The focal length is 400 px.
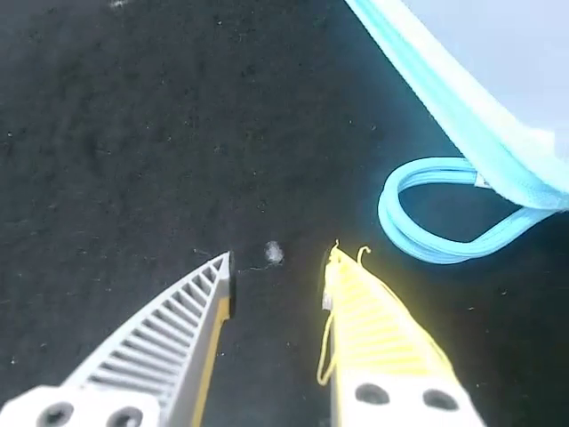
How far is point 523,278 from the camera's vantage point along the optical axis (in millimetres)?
162

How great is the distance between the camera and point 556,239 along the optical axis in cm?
16.7

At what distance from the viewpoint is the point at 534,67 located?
0.20m

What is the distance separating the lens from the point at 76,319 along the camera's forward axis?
18.5 cm

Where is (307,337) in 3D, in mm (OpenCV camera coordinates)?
(13, 52, 164)

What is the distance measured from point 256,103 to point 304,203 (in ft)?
0.22

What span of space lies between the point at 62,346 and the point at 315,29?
0.681 ft

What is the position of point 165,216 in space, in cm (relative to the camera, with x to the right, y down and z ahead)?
(-5.3, 0.4, 19.7)

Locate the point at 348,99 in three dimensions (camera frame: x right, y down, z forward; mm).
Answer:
(38, -56, 208)

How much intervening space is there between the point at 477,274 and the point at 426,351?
94 mm

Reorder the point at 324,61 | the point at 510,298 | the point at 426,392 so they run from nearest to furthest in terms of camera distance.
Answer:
the point at 426,392, the point at 510,298, the point at 324,61

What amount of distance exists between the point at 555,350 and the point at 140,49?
10.27 inches

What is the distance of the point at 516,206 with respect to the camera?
17.3 centimetres

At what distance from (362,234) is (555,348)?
0.08 metres

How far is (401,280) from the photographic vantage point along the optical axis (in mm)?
168

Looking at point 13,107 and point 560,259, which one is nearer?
point 560,259

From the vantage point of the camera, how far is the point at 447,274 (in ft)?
0.55

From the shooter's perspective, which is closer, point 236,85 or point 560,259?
point 560,259

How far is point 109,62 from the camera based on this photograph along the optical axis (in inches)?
9.85

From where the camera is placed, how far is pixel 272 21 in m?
0.24

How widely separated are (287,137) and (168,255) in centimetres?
8.2

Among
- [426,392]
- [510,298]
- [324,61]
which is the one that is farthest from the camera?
[324,61]

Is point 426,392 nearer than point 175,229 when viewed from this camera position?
Yes
